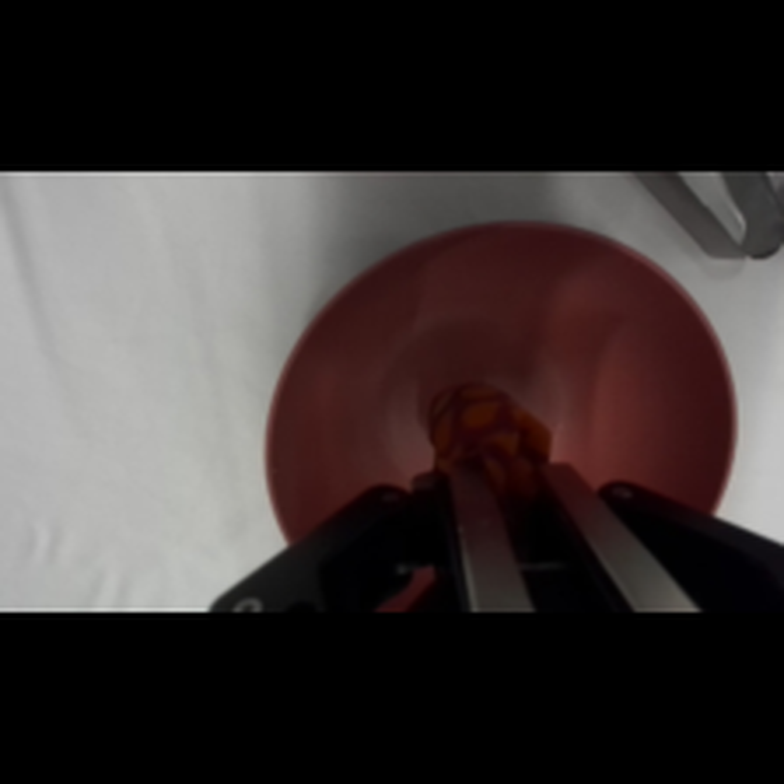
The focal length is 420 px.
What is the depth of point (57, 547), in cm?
23.5
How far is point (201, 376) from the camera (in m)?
0.21
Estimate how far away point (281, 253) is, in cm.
19.3
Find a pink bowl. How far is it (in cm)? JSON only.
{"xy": [631, 383], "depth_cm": 18.6}
